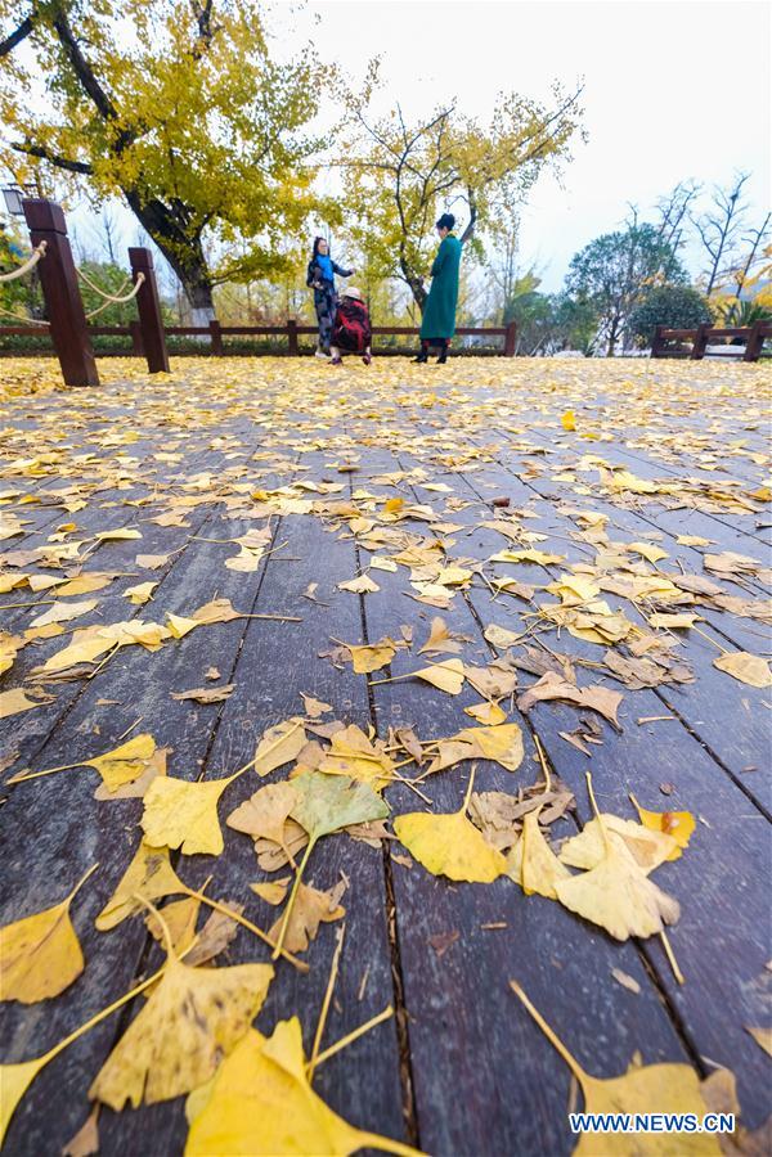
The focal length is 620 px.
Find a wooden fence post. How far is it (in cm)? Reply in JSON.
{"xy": [62, 292], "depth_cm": 393.8}
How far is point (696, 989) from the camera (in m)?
0.815
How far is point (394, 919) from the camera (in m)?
0.862
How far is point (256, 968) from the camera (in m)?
0.816
